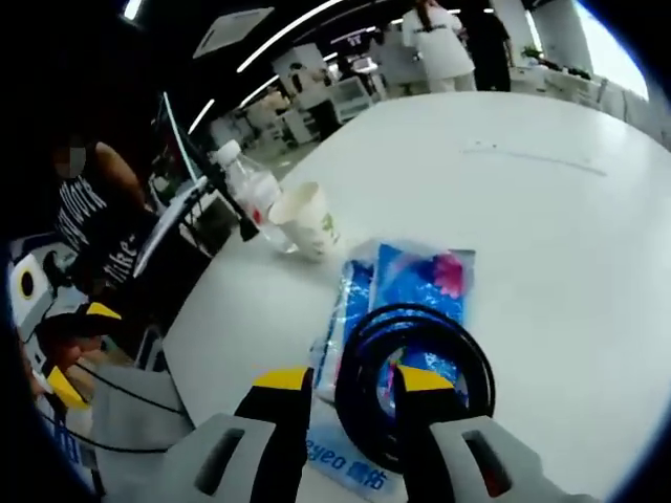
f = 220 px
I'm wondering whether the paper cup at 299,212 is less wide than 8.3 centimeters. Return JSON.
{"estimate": true}
